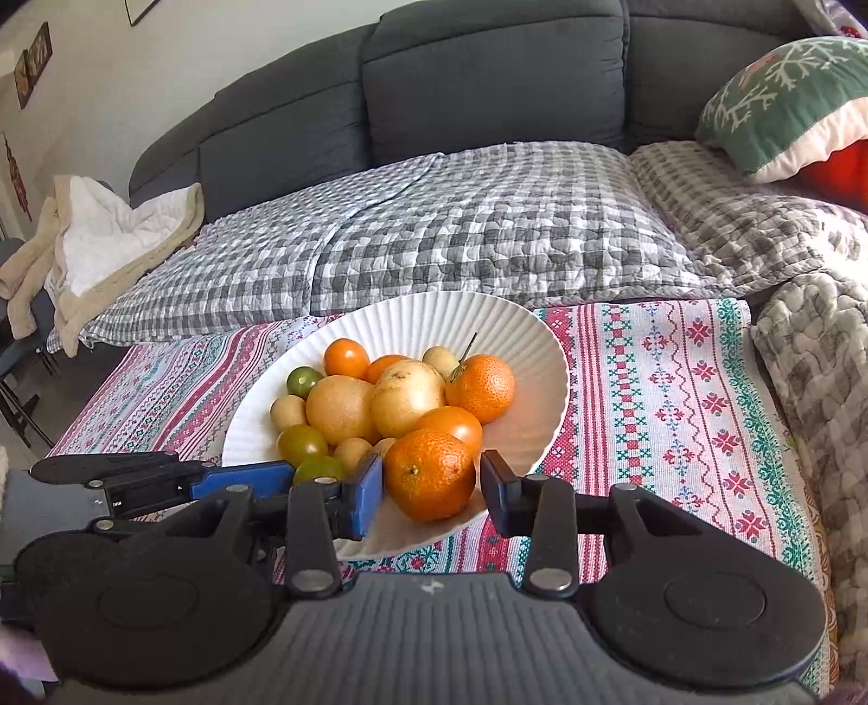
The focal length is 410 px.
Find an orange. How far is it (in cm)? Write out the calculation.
Location: (429, 473)
Edge pixels: (430, 430), (430, 520)
Apparent size = 520 - 430 = 90 px
True size ~ 3.7 cm
Distance = focal length * true size / apparent size = 410 * 3.7 / 90 = 16.9 cm
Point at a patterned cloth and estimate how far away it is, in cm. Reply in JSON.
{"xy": [670, 405], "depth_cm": 20.4}
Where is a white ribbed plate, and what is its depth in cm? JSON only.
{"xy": [411, 324], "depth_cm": 29.6}
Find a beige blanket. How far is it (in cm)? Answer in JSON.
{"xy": [95, 245], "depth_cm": 89.8}
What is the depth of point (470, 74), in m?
0.630
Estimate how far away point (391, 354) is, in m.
0.291
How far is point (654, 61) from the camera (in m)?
0.490
